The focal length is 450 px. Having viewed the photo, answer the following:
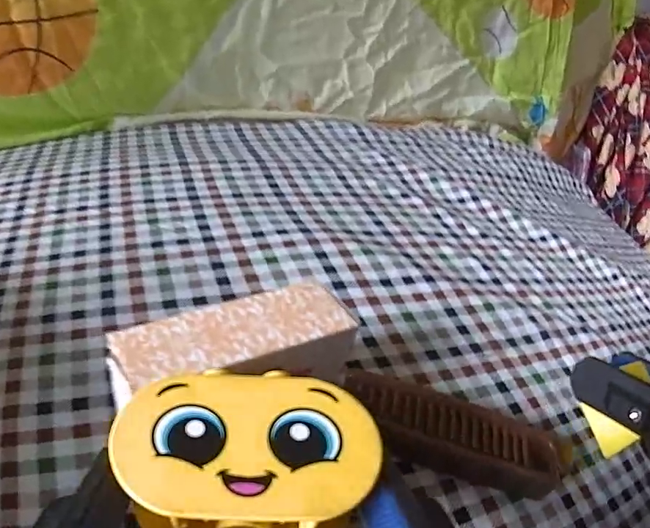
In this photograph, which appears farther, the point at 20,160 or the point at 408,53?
the point at 408,53

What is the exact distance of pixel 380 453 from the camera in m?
0.095

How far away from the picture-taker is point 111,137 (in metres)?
0.332

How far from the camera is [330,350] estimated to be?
14.2cm

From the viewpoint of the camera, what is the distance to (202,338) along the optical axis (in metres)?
0.123

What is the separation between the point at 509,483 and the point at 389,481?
0.079m

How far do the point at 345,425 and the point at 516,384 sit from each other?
0.132 m

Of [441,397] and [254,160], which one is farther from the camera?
[254,160]

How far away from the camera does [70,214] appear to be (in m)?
0.234

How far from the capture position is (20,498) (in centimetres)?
10.2

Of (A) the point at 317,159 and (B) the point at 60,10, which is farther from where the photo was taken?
(A) the point at 317,159

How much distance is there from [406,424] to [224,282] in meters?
0.109

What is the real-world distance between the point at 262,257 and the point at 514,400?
0.143 m

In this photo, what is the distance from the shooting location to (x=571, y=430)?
0.589ft

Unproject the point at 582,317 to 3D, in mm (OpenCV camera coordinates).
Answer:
(173, 27, 262)

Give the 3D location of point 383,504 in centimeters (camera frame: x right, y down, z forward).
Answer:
(1.4, 5.1, 8.7)

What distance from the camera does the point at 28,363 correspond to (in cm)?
14.5

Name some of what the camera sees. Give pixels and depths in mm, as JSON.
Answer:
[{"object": "yellow smiley-face block", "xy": [245, 442], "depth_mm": 91}, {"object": "cork block", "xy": [234, 332], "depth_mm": 128}, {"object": "brown comb", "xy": [461, 435], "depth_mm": 147}]
